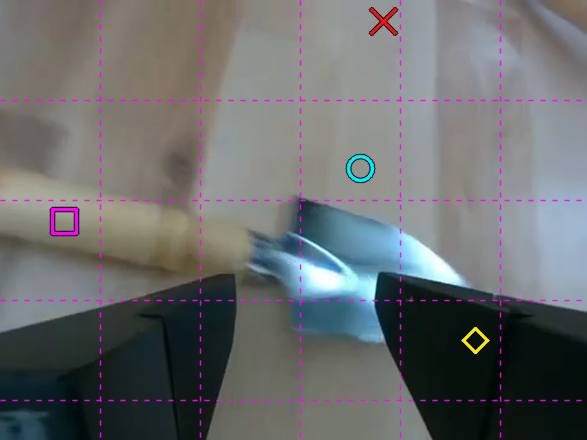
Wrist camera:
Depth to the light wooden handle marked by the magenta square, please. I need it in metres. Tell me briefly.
0.108 m, roughly.

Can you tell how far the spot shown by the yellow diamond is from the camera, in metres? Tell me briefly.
0.068 m.

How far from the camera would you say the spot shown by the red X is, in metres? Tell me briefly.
About 0.176 m from the camera.

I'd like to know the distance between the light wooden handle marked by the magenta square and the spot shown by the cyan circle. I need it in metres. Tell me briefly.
Close to 0.100 m.

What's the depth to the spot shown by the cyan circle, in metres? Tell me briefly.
About 0.148 m from the camera.

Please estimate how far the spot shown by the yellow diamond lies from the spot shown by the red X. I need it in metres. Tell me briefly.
approx 0.153 m

